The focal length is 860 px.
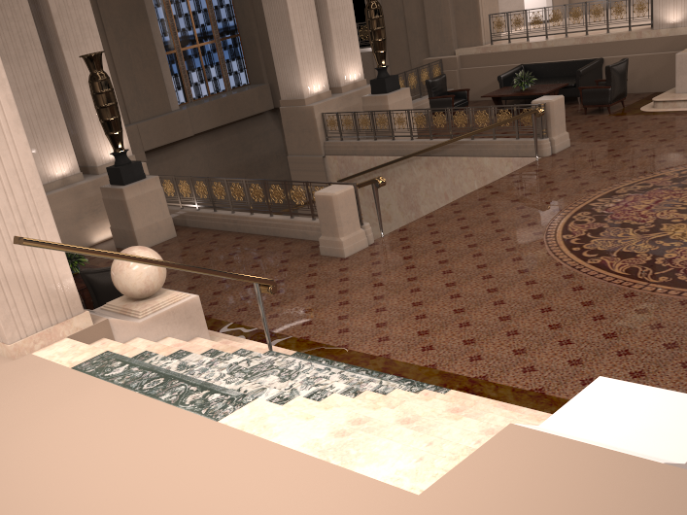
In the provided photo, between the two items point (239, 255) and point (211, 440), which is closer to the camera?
point (211, 440)

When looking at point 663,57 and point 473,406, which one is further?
point 663,57

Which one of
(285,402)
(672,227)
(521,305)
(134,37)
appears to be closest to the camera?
(285,402)

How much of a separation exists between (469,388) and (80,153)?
9.63 m

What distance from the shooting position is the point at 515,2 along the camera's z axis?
2553 cm

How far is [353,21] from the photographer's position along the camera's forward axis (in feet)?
59.4

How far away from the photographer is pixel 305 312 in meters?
9.32

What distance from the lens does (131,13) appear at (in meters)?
22.1

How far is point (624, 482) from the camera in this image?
149 inches

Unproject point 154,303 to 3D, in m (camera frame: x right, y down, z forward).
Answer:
(-1.71, 0.41, 7.74)

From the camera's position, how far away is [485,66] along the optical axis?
19.9 metres

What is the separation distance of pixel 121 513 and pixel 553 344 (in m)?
4.45

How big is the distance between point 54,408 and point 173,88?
60.6ft

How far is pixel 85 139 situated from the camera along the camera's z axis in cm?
1419

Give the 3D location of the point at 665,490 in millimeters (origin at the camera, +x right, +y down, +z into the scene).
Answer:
(1407, 1010, 3671)

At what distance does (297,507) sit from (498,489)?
0.96m

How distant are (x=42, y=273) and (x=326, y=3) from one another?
12.0 meters

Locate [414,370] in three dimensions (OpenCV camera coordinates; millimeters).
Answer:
(624, 986, 7468)

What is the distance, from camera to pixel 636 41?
17332 mm

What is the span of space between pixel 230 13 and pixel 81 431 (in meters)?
21.3

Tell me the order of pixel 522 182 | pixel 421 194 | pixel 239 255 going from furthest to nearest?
pixel 421 194
pixel 522 182
pixel 239 255

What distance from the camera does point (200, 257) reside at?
12.1 metres
